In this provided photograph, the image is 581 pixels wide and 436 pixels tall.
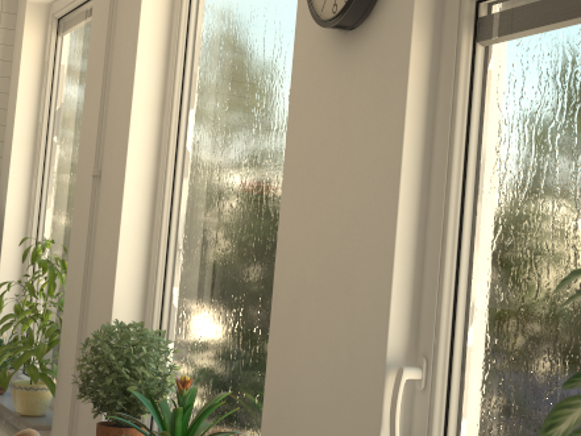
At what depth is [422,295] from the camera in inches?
107

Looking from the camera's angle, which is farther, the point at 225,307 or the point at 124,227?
the point at 124,227

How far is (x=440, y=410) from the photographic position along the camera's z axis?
264cm

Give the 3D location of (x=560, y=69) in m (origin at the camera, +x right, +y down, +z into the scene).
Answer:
(0.56, -0.31, 2.37)

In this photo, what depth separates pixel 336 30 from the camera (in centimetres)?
308

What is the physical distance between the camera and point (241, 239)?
4008 millimetres

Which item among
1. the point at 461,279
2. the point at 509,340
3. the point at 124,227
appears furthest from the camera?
the point at 124,227

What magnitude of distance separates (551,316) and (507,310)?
151mm

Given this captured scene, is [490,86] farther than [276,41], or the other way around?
[276,41]

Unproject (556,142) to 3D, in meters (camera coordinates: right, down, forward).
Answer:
(0.54, -0.15, 2.36)

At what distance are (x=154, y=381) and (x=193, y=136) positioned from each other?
37.2 inches

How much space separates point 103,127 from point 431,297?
107 inches

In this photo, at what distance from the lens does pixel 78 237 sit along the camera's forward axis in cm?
529

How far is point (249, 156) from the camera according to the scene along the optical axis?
13.2 ft

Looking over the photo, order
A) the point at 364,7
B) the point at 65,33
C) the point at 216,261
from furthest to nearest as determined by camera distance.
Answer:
the point at 65,33 > the point at 216,261 > the point at 364,7

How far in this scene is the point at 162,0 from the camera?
4793 millimetres

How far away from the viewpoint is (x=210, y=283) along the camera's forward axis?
4242 mm

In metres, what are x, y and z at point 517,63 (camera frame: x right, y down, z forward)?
(0.49, -0.34, 2.51)

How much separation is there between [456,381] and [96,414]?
6.67ft

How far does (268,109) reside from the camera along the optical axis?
12.8 feet

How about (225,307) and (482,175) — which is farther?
(225,307)

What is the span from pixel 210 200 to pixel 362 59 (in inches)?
59.6

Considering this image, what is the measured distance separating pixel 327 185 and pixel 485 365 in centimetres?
74
